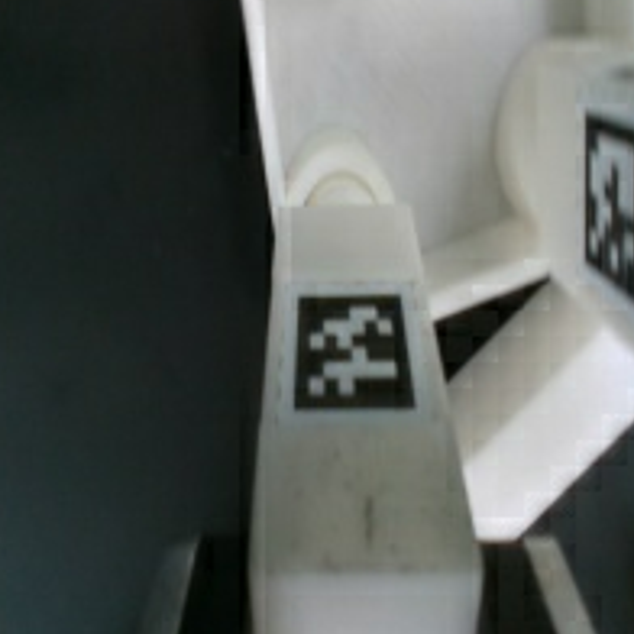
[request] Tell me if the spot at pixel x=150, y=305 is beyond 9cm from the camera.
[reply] yes
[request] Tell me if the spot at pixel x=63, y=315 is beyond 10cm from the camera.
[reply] yes
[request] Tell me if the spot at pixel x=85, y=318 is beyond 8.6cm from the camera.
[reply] yes
